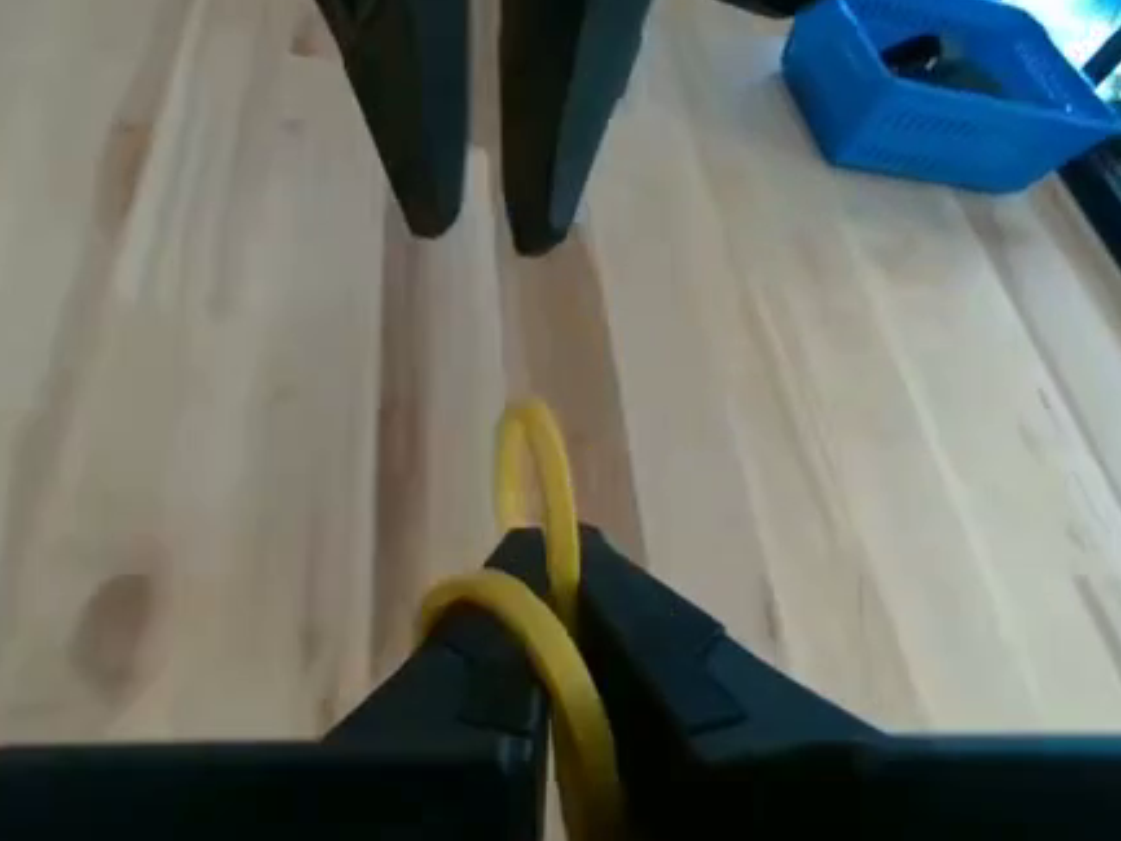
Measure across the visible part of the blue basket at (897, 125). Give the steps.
True span ≈ 16.8 cm
Edge pixels: (785, 47), (1113, 133)
Apparent span = sqrt((1113 - 785)^2 + (133 - 47)^2) = 339 px
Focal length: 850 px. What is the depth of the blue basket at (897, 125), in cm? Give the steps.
Distance = focal length * true span / apparent span = 850 * 16.8 / 339 = 42.1 cm
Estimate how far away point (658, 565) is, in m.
0.267
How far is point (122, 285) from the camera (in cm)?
27.1
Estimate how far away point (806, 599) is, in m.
0.275
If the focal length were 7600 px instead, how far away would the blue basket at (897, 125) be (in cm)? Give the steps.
Distance = focal length * true span / apparent span = 7600 * 16.8 / 339 = 376.6 cm
